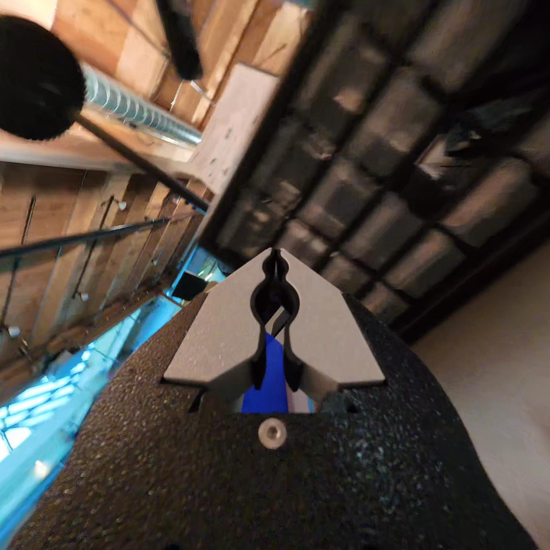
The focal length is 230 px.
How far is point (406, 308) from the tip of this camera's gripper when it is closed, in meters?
0.139

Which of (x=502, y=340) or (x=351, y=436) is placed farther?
(x=502, y=340)

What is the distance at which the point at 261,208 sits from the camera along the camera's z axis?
189mm

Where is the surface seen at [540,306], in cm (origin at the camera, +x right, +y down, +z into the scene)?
(16.5, 2.0, 14.4)

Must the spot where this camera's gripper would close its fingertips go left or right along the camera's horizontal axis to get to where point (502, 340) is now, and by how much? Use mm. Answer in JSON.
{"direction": "right", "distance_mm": 148}

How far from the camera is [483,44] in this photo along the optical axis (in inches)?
5.37

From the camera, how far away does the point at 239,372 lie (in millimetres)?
68

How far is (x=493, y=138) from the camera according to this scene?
0.506ft

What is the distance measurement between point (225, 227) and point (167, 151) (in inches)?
162.88

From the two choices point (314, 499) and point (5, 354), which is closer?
point (314, 499)

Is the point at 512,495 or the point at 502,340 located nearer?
the point at 512,495

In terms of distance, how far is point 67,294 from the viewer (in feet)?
13.162

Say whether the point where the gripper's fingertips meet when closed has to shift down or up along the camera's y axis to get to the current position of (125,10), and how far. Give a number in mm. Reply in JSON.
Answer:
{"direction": "up", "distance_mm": 2598}

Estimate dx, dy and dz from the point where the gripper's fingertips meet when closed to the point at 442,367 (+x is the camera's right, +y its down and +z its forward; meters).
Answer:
(0.127, 0.085, 0.022)

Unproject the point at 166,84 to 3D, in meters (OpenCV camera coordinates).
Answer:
(-1.607, -2.824, 3.429)

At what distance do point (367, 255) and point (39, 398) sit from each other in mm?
7074

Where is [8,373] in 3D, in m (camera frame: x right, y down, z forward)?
(-4.668, 1.730, 4.046)

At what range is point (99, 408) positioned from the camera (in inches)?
2.28

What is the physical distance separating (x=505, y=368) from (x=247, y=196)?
207 mm

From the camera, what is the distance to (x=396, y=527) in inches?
1.51

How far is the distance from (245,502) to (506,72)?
24.1cm

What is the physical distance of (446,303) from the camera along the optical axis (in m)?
0.189

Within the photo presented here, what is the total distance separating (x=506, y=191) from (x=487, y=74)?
73 millimetres

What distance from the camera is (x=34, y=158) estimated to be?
4.898 ft

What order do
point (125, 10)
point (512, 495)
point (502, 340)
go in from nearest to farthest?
1. point (512, 495)
2. point (502, 340)
3. point (125, 10)

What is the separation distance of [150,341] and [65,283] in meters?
5.136

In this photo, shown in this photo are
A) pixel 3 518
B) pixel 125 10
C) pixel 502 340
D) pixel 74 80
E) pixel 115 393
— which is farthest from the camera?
pixel 3 518
